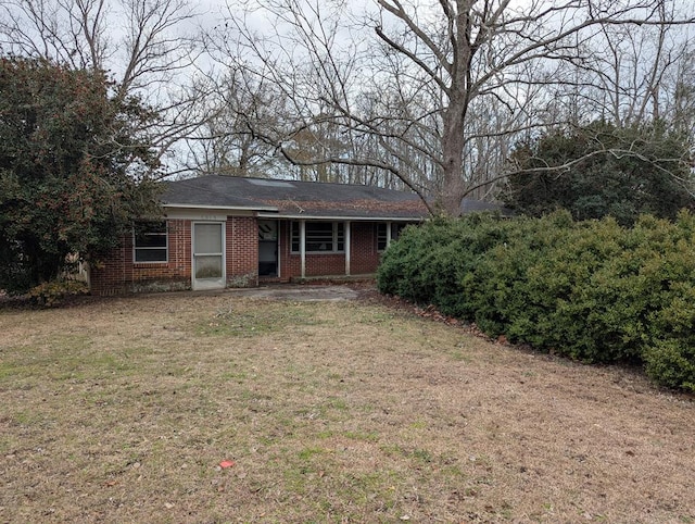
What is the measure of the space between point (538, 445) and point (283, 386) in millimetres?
2427

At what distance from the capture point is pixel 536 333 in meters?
6.66

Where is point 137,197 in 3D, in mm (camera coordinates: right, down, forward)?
(-4575, -1407, 10234)

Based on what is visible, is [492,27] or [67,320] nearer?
[67,320]

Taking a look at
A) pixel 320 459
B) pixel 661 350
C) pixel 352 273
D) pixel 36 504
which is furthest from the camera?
pixel 352 273

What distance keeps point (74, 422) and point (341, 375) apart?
8.37ft

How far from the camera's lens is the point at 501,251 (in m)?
7.62

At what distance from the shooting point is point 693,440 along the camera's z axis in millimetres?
3631

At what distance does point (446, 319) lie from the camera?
8.87 meters

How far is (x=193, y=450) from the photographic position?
333 cm

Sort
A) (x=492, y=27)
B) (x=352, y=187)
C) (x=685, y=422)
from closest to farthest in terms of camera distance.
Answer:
(x=685, y=422) < (x=492, y=27) < (x=352, y=187)

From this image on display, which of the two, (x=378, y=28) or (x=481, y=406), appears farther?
(x=378, y=28)

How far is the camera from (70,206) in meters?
9.06

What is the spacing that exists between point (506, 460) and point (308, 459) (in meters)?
1.36

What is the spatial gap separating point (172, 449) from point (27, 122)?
29.7 ft

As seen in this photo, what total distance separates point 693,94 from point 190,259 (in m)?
25.3

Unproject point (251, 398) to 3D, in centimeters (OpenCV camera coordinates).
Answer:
(-90, 128, 442)

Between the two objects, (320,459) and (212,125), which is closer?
(320,459)

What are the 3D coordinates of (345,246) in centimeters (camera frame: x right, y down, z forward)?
(-6, -55, 1630)

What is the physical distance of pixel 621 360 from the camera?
5785 mm

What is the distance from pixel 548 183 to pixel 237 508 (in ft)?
55.5

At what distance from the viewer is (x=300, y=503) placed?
8.84 ft

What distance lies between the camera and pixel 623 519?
8.45 ft
